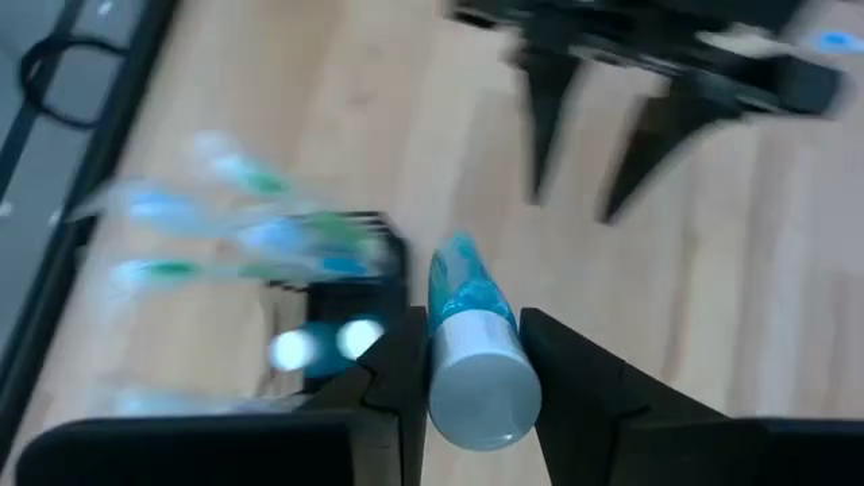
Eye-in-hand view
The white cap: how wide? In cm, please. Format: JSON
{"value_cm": 2.0}
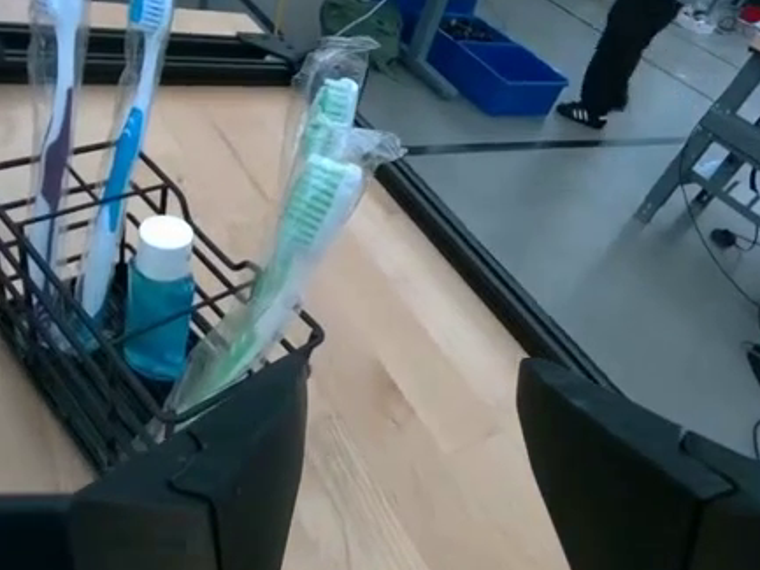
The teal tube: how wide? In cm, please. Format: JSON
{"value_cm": 2.9}
